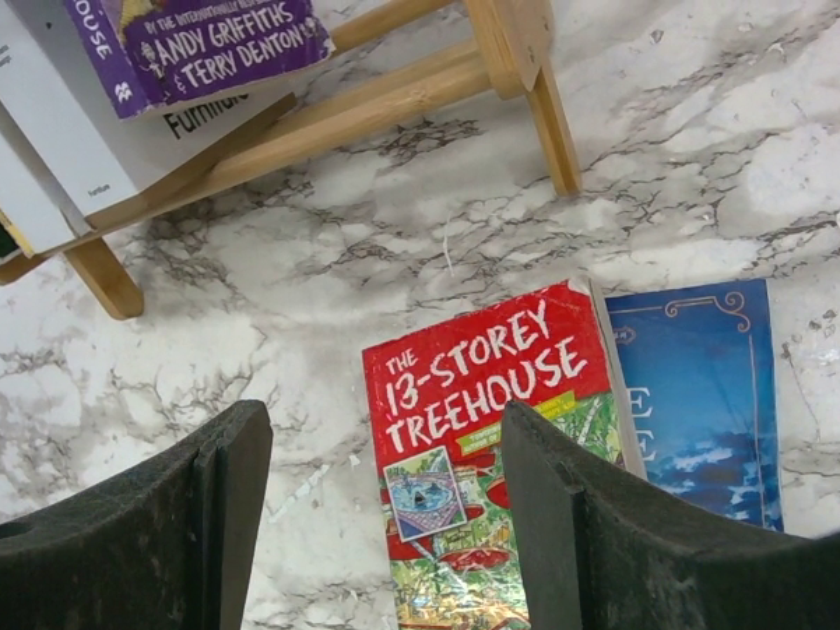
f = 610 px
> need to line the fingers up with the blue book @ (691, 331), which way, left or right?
right
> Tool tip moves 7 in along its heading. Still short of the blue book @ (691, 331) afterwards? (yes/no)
no
